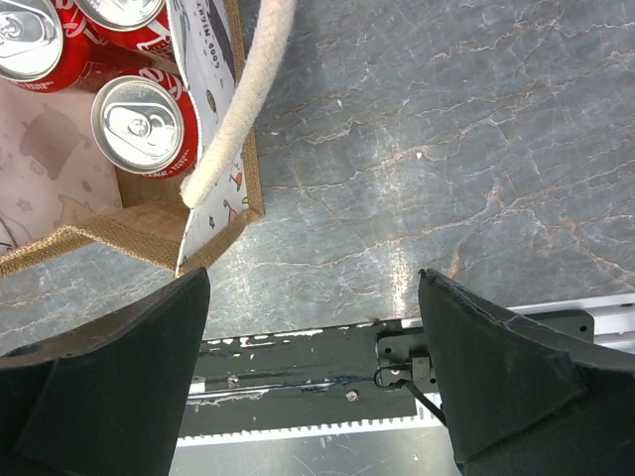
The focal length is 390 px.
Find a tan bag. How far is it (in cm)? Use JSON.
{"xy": [146, 230], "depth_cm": 22.8}
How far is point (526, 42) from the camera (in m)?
0.297
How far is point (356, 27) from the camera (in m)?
0.300
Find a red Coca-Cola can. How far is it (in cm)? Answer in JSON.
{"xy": [144, 116], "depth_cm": 21.5}
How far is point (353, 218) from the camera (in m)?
0.346
